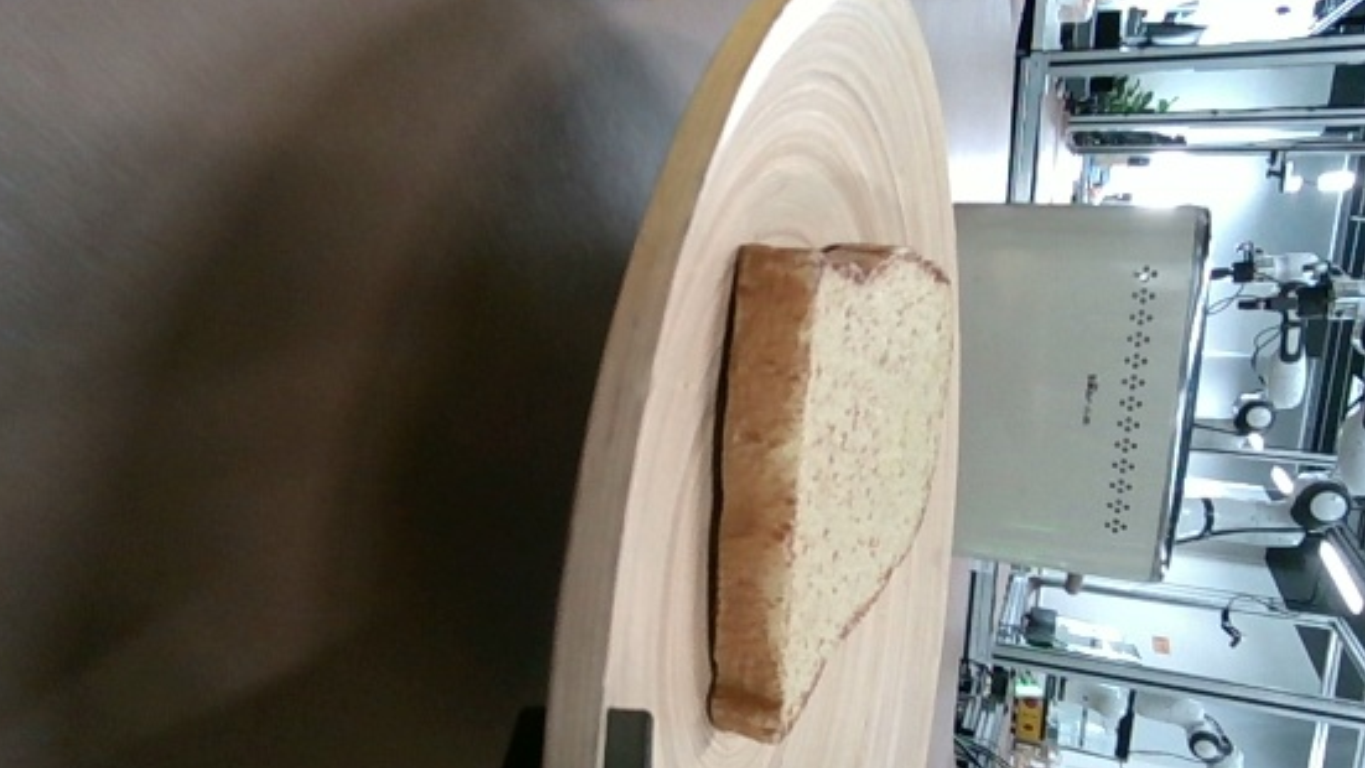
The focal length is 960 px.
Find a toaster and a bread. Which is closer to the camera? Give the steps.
Toaster: at (1073, 390), depth ≈ 61.5 cm
Bread: at (833, 466), depth ≈ 23.6 cm
Comparison: 23.6 < 61.5
Answer: bread
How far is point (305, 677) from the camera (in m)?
0.16
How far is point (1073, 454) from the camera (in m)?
0.62
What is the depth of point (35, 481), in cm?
11.4
